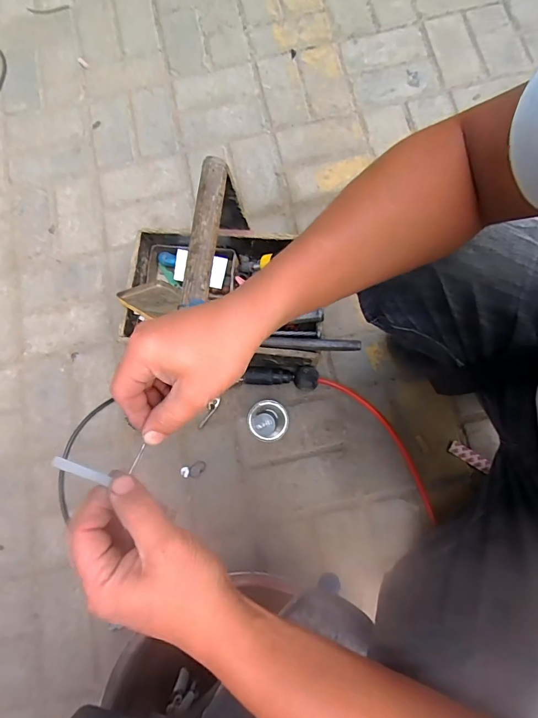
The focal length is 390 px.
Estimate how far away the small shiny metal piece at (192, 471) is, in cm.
72.5
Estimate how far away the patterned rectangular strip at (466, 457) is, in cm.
70.0
